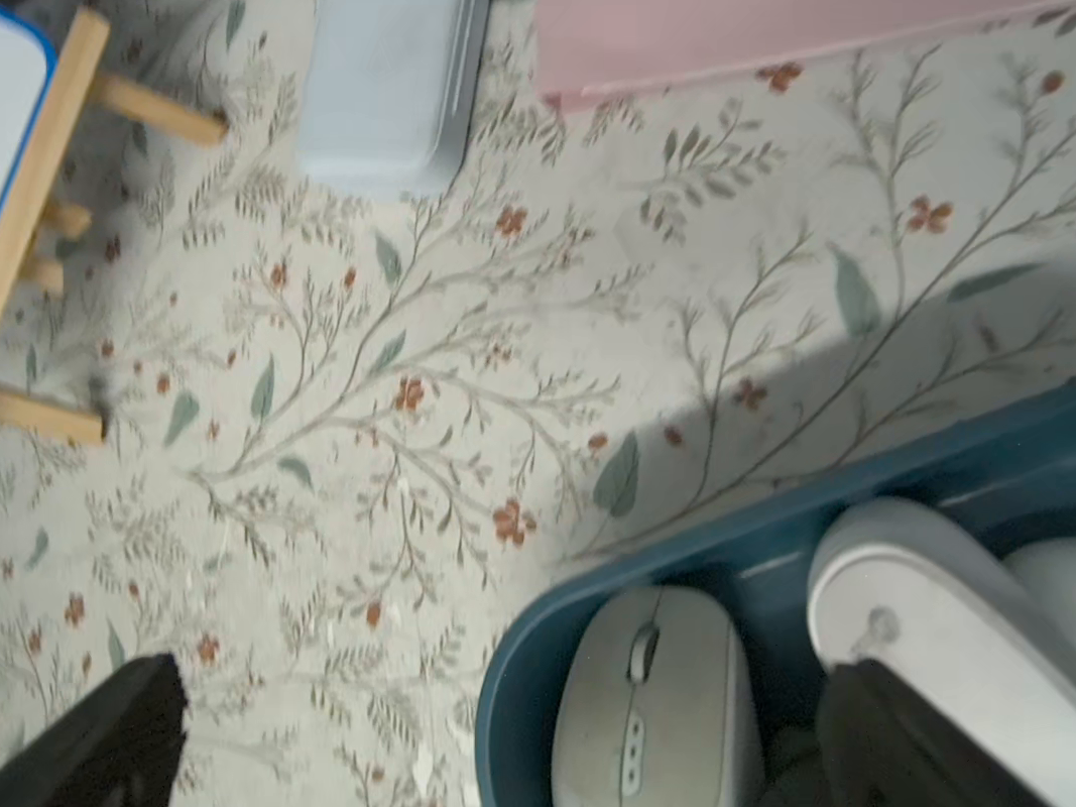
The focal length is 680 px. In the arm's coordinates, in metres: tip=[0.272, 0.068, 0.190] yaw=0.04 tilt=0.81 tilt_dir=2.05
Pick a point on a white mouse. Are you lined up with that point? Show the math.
White mouse: at (656, 745)
Spot straight below the gripper: (709, 573)
Error right in the image ≈ -0.013 m
Error up in the image ≈ -0.045 m
Image right, in the arm's axes = (cos(yaw), sin(yaw)) = (cos(0.04), sin(0.04)) = (0.999, 0.040)
Image up, in the arm's axes = (-sin(yaw), cos(yaw)) = (-0.040, 0.999)
Move = error right × image right + error up × image up = -0.013 × (0.999, 0.040) + (-0.045) × (-0.040, 0.999) = (-0.011, -0.045) m
Target = tip + move = (0.272, 0.068) + (-0.011, -0.045) = (0.261, 0.023) m
Distance to move = √((-0.011)² + (-0.045)²) = 0.046 m
Lined up (within 0.02 m)? 0.046 ≥ 0.02, so no
